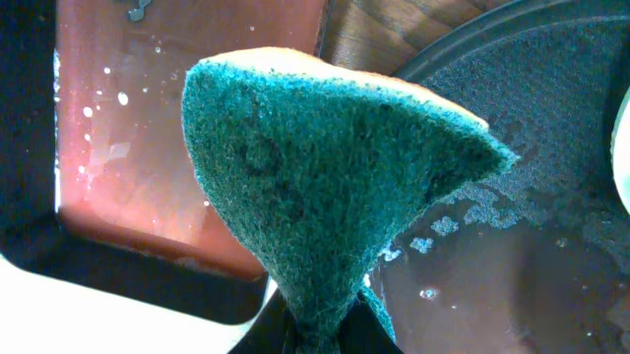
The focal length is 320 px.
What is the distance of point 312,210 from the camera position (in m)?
0.07

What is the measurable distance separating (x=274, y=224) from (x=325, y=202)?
0.041ft

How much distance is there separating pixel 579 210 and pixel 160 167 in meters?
0.29

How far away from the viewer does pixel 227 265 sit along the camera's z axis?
24.5cm

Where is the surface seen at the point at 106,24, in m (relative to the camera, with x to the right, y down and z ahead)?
(-0.136, -0.099, 0.204)

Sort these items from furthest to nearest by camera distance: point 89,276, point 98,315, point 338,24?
point 98,315, point 89,276, point 338,24

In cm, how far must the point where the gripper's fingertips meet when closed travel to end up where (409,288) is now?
16.2

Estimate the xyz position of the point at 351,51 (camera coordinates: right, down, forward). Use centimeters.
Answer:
(2.1, -7.7, 19.6)

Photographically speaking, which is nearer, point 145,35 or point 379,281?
point 145,35

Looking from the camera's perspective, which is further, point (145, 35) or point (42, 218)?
point (42, 218)

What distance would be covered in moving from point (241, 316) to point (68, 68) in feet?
0.68

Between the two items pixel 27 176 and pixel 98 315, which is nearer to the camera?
pixel 27 176

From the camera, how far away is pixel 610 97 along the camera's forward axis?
0.613 ft

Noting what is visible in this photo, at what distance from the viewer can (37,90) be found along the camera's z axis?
208 millimetres

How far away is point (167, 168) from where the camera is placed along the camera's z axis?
8.97 inches

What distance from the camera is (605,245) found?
0.698 feet

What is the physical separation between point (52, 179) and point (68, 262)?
0.203 feet

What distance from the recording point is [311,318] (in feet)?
0.23

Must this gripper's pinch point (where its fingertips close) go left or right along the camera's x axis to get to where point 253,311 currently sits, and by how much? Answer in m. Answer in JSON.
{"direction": "left", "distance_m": 0.044}

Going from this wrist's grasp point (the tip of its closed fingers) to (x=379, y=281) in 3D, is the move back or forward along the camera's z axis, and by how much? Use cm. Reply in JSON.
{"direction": "forward", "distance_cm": 13.8}

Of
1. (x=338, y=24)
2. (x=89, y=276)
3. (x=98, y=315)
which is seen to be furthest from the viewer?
(x=98, y=315)

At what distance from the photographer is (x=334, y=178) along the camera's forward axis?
6.3 cm

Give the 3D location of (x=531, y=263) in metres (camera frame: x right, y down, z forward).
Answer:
(0.149, 0.060, 0.221)

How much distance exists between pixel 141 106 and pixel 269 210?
194 millimetres

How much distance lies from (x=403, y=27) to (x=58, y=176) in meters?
0.26

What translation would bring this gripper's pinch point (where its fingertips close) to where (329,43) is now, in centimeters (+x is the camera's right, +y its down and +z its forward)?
(0.8, -11.6, 10.1)

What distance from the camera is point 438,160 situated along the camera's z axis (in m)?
0.07
